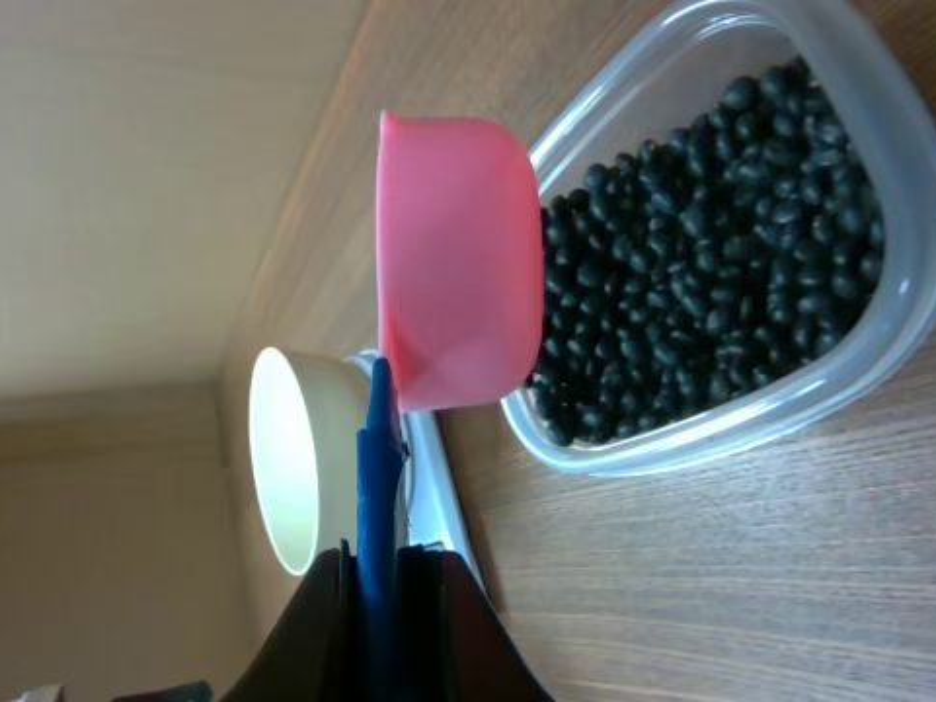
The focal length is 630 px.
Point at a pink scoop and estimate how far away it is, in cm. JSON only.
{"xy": [461, 254], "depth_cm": 12.7}
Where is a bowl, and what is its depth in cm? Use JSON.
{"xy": [309, 389], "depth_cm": 41.2}
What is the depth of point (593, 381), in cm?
23.1
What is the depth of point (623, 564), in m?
0.307
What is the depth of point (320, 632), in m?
0.068
